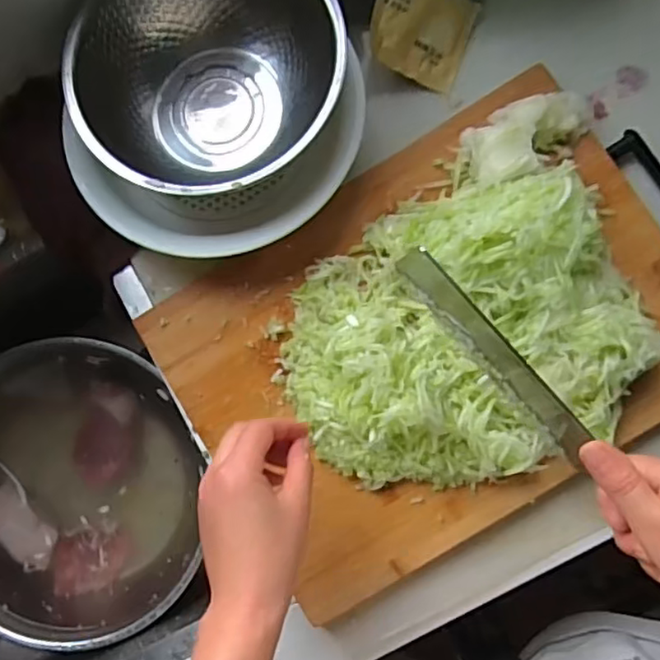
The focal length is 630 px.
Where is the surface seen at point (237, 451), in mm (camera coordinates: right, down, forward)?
(-57, 75, 380)

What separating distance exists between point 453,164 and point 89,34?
0.30 meters

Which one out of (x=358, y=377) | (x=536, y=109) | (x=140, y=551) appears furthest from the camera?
(x=140, y=551)

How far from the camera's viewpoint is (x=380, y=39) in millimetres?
561

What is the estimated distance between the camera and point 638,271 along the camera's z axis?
0.54 meters

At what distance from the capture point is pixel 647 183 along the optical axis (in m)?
0.57

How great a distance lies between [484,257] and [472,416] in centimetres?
11.9

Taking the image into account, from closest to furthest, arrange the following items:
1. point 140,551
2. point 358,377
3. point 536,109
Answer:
point 358,377, point 536,109, point 140,551

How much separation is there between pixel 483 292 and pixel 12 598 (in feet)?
1.80

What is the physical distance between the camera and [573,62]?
1.963ft

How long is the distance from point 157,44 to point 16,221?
195 millimetres

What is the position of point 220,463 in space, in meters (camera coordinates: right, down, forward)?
(-0.067, 0.082, 0.378)

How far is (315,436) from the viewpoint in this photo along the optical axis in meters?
0.49

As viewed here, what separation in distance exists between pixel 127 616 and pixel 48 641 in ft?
0.26

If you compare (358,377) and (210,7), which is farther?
(210,7)

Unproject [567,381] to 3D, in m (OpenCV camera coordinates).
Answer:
(0.176, 0.040, 0.495)

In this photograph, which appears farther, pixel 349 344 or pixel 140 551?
pixel 140 551

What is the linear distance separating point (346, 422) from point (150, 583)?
0.30 m

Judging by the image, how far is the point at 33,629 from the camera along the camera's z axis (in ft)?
1.93

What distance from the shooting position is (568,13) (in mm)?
603

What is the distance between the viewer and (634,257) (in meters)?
0.55

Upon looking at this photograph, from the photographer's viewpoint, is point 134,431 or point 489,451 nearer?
point 489,451

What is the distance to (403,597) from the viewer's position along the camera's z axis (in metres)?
0.51
